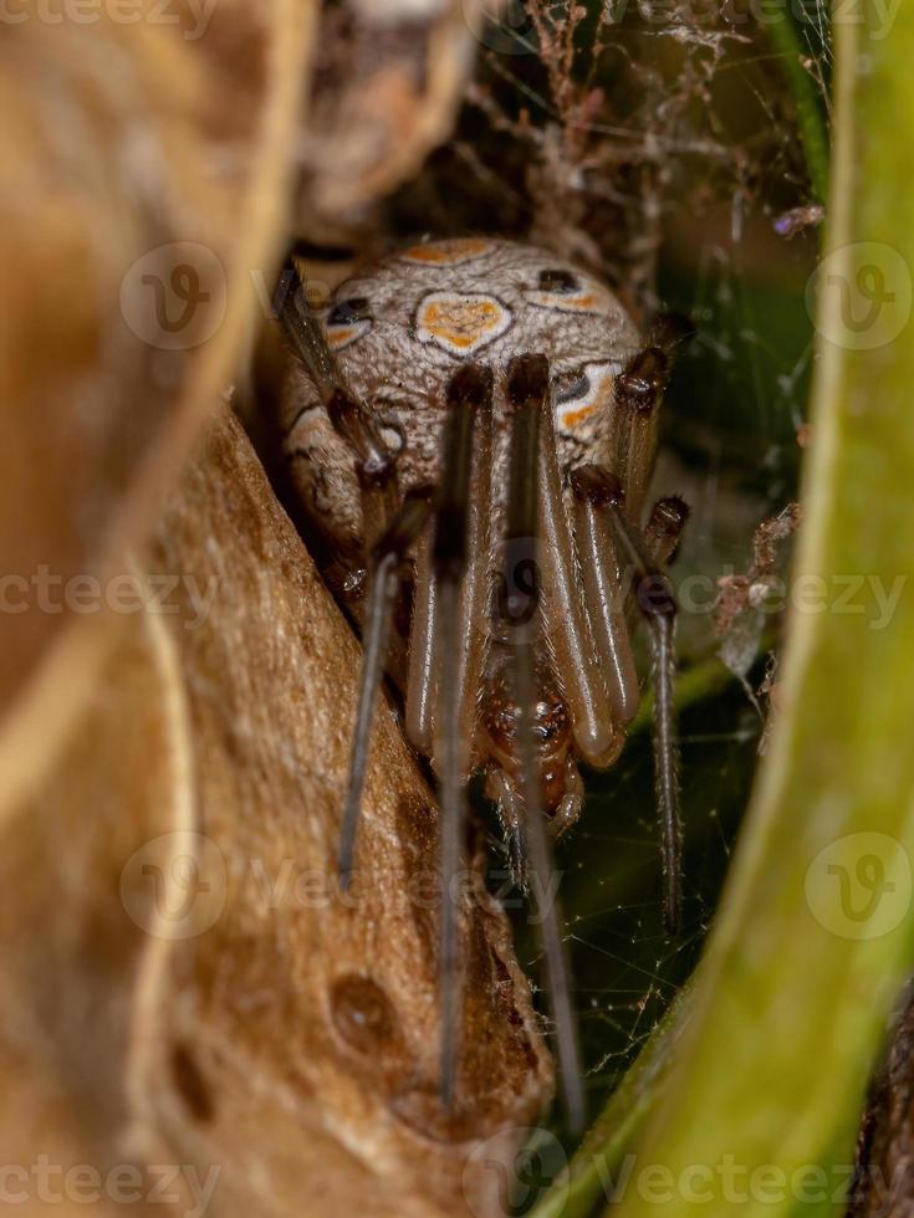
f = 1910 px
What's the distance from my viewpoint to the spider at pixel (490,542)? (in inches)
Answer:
1.6
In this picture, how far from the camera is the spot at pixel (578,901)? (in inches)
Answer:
1.6
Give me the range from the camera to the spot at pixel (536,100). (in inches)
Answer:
1.8
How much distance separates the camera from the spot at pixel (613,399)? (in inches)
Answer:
1.7
